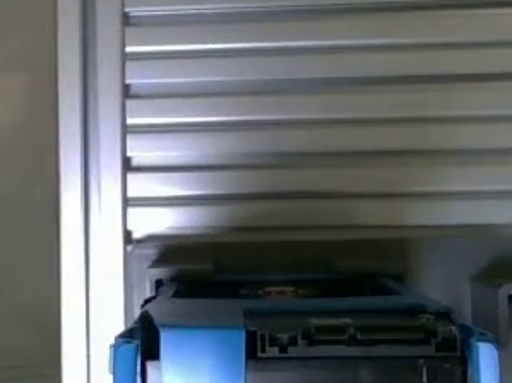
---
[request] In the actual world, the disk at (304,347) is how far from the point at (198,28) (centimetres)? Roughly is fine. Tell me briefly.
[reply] Roughly 22 cm.
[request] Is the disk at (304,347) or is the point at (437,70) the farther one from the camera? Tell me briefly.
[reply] Looks like the point at (437,70).
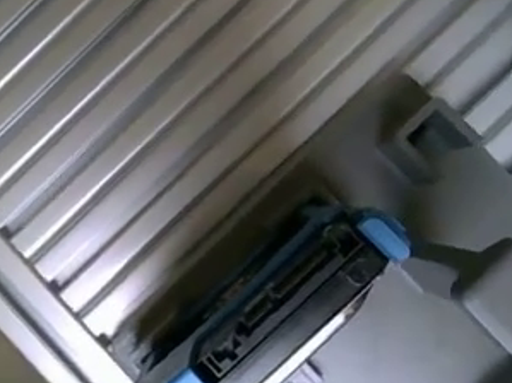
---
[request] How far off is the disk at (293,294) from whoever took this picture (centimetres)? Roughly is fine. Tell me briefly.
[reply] It's roughly 21 cm from the lens.
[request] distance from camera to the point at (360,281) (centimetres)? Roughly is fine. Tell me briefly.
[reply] The camera is 21 cm from the point at (360,281).
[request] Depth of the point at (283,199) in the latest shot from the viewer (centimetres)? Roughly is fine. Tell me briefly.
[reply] About 36 cm.
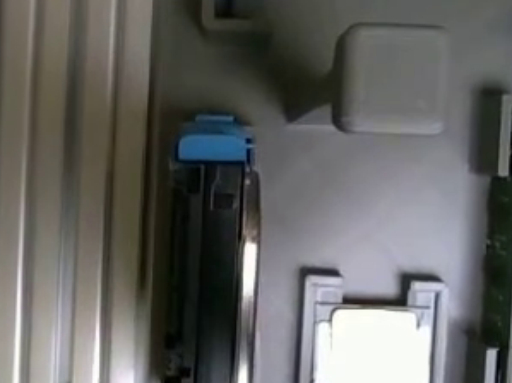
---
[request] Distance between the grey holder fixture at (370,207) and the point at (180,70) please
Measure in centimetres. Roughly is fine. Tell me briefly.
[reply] That's roughly 11 cm.
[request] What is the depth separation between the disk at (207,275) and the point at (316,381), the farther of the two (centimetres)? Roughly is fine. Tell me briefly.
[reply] Something like 14 cm.
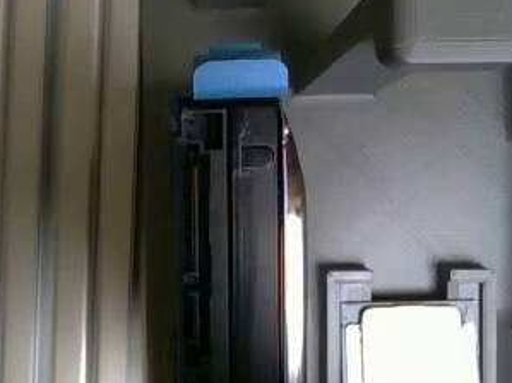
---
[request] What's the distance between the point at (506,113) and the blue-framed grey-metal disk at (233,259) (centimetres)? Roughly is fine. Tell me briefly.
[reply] Around 19 cm, point to point.
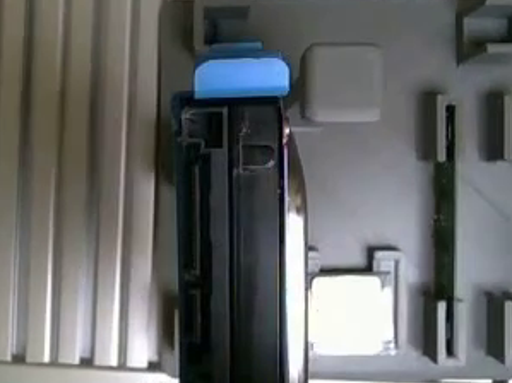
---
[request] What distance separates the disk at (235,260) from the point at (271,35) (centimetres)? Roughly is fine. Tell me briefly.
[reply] It comes to 28 cm.
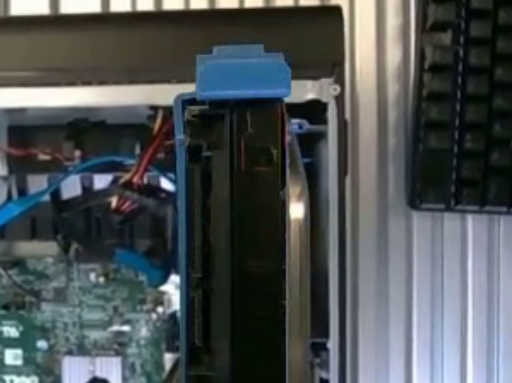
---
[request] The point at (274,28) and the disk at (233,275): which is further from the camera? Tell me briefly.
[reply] The more distant is the point at (274,28).
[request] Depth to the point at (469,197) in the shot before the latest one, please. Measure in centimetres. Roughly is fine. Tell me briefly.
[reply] 39 cm or so.
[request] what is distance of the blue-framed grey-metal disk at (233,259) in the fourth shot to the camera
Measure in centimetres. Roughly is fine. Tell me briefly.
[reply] 12 cm, roughly.
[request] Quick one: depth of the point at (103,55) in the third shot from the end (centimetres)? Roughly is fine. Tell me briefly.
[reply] I'd estimate 27 cm.
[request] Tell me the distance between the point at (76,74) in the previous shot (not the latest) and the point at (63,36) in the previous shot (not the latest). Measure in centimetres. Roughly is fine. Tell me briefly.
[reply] Roughly 2 cm in a straight line.
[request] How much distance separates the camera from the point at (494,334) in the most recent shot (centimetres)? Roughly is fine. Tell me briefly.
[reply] 52 cm from the camera.
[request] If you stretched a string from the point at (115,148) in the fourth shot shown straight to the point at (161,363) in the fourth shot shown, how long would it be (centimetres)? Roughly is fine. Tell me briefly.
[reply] 9 cm or so.
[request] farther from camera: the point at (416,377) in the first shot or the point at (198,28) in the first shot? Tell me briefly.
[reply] It's the point at (198,28) in the first shot.
